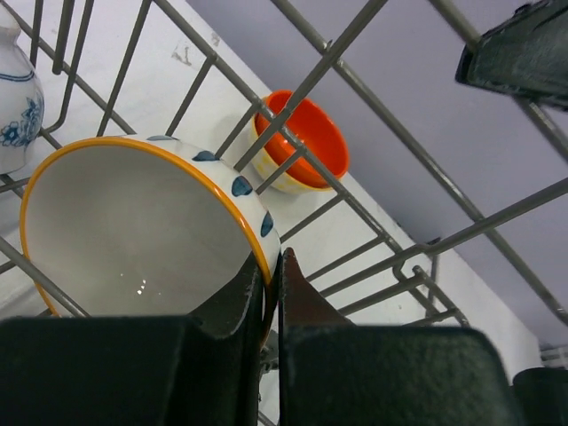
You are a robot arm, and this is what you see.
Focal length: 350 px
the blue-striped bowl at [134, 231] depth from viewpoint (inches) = 6.4
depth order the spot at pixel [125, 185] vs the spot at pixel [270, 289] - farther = spot at pixel [125, 185]
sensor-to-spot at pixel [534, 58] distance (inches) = 4.0
